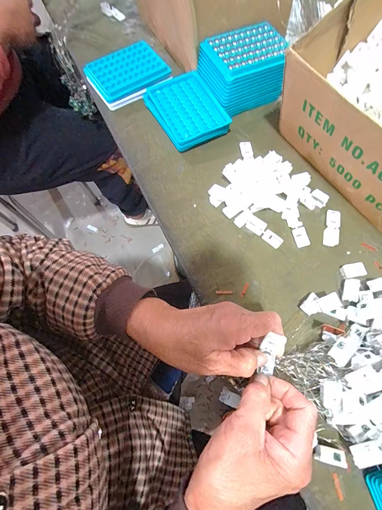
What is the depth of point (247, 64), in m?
0.374
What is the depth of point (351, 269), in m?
0.320
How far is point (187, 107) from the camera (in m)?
0.399
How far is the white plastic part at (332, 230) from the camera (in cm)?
35.1
